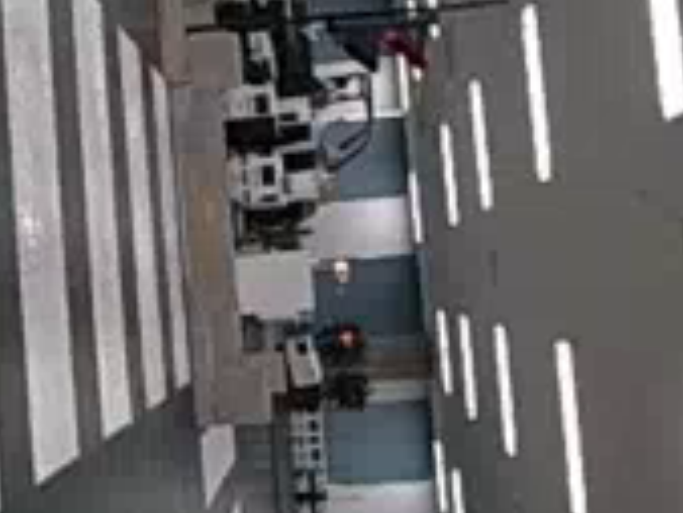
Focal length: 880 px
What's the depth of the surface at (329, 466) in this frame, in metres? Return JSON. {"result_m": 14.80}
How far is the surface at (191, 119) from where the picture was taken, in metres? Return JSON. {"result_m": 7.08}
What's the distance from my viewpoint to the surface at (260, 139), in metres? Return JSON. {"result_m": 9.39}
